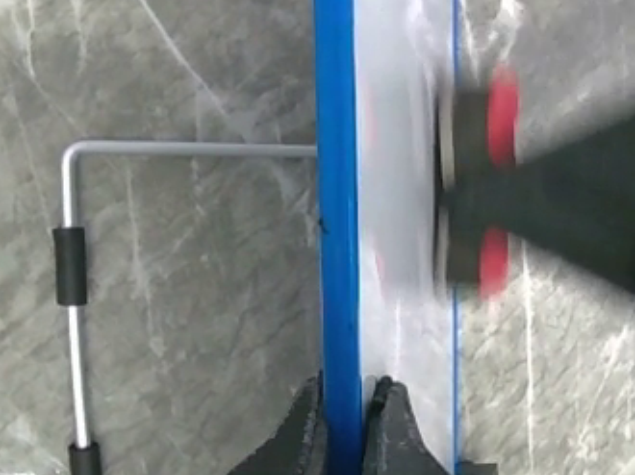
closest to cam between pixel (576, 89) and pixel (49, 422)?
pixel (49, 422)

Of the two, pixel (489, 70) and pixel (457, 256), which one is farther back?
I'd go with pixel (489, 70).

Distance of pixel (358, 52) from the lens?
0.125 metres or so.

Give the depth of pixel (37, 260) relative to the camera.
Estimated at 0.265 metres.

